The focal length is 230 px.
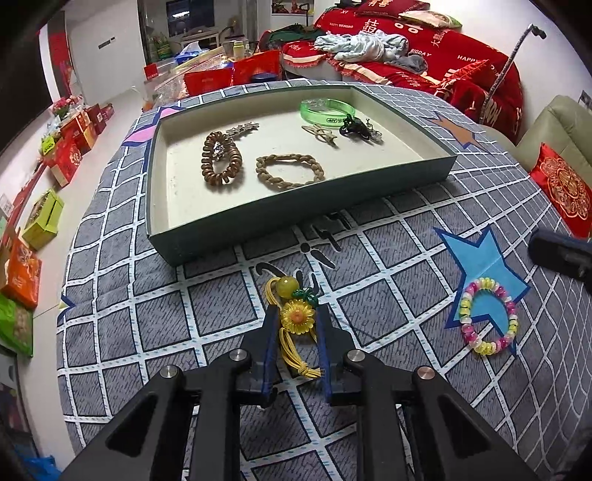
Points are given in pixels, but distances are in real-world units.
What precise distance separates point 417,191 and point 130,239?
270 millimetres

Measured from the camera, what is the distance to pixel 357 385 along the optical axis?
0.07 m

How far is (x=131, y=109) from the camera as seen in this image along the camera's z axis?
1834 mm

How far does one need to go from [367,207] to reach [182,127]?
0.808 ft

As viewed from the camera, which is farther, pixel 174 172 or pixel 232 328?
pixel 174 172

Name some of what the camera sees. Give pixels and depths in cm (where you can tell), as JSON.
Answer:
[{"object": "yellow sunflower hair tie", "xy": [296, 326]}, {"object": "multicoloured beaded bracelet", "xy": [488, 322]}, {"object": "tabletop", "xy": [207, 333], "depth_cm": 12.3}]

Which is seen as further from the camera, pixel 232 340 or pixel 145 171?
pixel 145 171

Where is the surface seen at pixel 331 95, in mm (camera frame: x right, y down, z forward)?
(50, -242, 288)

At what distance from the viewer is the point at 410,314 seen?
133 millimetres

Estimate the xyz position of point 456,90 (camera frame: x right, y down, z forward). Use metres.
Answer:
(0.677, -0.703, 0.612)

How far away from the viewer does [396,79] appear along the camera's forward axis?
0.91m

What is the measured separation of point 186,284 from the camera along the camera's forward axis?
137 millimetres

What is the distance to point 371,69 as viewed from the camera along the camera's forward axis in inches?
39.78

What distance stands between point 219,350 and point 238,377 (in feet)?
0.17

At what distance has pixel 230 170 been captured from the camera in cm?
18.2

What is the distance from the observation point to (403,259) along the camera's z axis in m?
0.16

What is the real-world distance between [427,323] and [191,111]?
0.33m

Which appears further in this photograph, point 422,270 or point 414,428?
point 422,270
